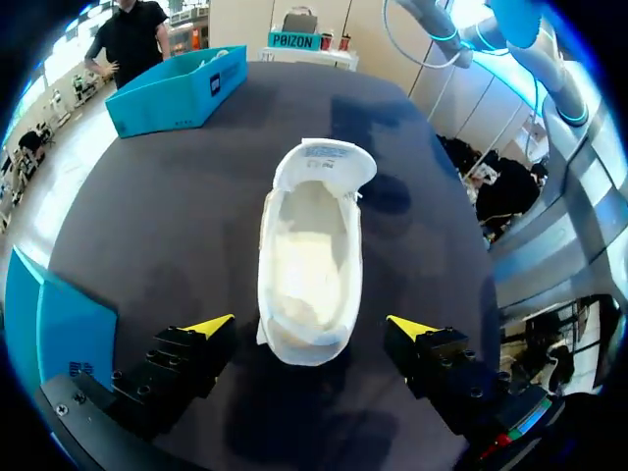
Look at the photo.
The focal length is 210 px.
Width across the shoe, please.
Answer:
around 8.6 cm
